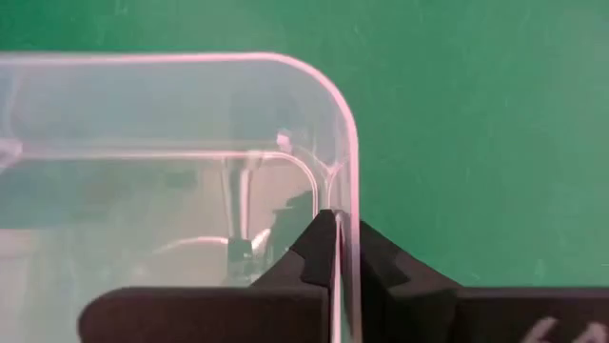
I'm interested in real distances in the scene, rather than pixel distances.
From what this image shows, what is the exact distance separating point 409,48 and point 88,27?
185 millimetres

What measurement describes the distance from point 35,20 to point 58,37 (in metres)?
0.018

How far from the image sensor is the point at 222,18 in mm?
177

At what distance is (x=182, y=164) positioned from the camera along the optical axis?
0.531 feet

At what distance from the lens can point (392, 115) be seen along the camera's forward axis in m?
0.167

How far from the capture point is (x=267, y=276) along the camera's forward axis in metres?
0.063

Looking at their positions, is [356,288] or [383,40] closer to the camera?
[356,288]

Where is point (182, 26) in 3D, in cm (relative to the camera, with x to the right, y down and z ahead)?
(-7.2, -8.5, 17.6)

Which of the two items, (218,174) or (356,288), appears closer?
(356,288)

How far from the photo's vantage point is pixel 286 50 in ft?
0.570

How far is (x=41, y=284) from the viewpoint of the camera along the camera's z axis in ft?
0.504

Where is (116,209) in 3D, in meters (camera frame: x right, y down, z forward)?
(-0.099, 0.018, 0.159)

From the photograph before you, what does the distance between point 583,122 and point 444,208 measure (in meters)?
0.092

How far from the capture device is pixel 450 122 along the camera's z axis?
166mm

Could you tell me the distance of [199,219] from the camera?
0.158 meters

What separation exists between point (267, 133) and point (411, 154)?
77 millimetres
